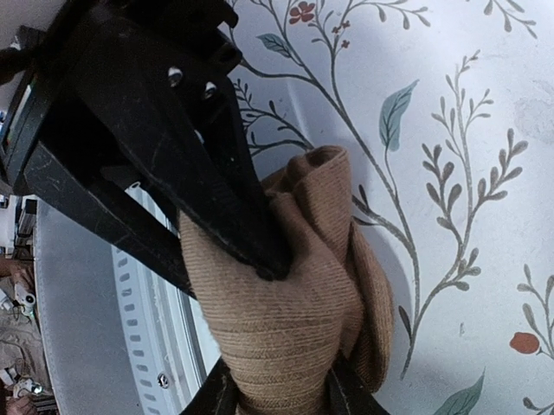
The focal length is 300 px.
Q: Is the camera more than 10 centimetres away from the surface at x=195, y=261? (Y/N)
A: N
Q: Please report the distance between the lens and the surface at x=409, y=198. Give it in centimetres.
A: About 9.2 centimetres
Q: Roughly how far is the surface at x=413, y=282 from the surface at x=24, y=141 in the actual scene (centimetres)?
A: About 13.1 centimetres
Q: which one closer to camera, the surface at x=144, y=354 or the surface at x=24, y=141?
A: The surface at x=24, y=141
Q: I need to know which of the surface at x=65, y=387 and the surface at x=123, y=277 is farther from the camera.
A: The surface at x=65, y=387
Q: Quick one: depth of the surface at x=413, y=282 (centimetres)?
A: About 8.8 centimetres
